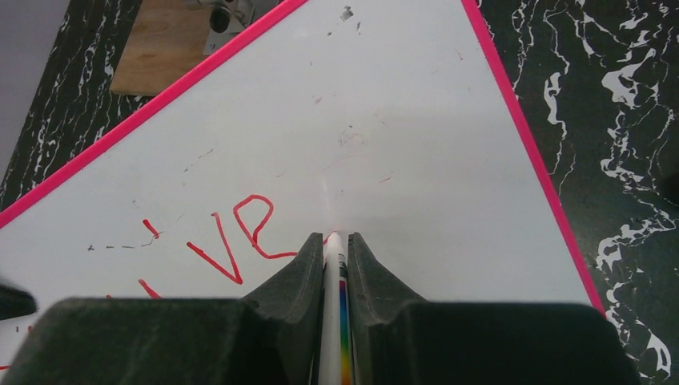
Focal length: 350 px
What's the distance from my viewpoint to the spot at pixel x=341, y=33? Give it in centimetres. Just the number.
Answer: 16.0
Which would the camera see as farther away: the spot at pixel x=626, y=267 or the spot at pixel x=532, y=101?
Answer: spot at pixel x=532, y=101
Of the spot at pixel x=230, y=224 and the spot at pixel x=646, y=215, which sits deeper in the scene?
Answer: spot at pixel x=646, y=215
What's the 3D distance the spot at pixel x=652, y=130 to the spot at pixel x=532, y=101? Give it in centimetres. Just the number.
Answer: 9.4
